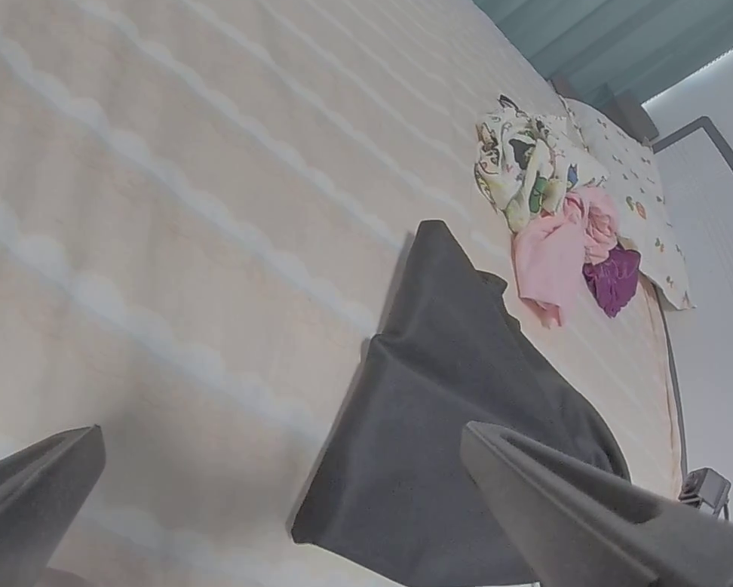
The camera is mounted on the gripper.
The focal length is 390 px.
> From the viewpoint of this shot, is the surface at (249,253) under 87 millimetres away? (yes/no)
No
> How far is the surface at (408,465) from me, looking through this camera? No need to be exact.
Approximately 213 millimetres
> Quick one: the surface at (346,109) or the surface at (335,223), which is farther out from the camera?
The surface at (346,109)
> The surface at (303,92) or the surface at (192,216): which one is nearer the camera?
The surface at (192,216)
